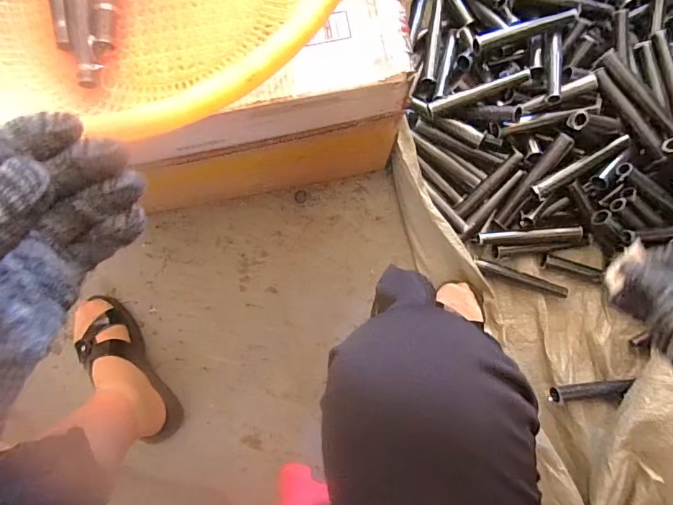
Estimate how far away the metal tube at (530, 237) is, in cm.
65.1
